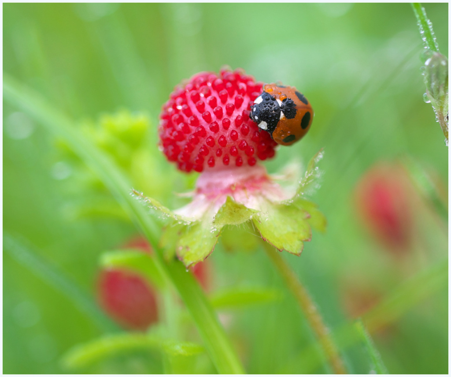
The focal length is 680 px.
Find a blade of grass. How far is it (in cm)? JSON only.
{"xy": [379, 313], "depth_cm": 8.5}
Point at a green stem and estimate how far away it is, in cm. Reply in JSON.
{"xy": [308, 309], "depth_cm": 7.1}
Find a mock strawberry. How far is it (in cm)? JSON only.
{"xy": [213, 123], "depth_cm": 6.8}
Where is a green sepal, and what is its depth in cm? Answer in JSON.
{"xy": [203, 232], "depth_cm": 6.8}
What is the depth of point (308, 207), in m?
0.070
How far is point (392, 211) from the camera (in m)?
0.108
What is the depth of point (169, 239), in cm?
7.0
